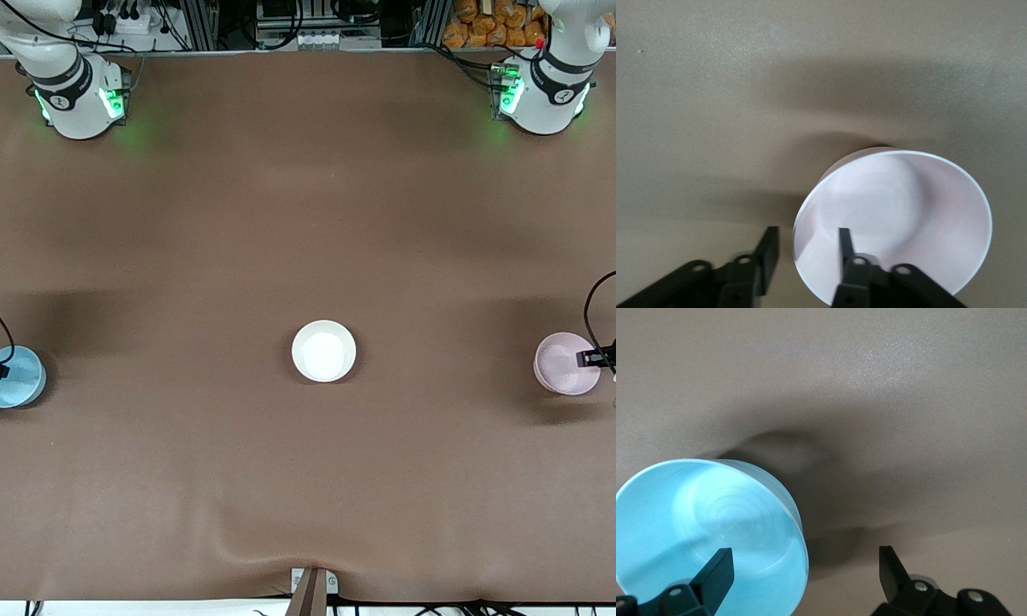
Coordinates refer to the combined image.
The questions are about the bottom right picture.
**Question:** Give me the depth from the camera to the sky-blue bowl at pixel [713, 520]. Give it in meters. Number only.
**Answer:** 0.184

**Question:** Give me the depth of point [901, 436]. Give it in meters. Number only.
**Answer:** 0.159

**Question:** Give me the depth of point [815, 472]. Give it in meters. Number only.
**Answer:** 0.170

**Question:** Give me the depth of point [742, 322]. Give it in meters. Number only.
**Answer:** 0.150

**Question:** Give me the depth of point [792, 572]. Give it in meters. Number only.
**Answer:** 0.170

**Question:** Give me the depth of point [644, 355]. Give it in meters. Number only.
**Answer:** 0.158

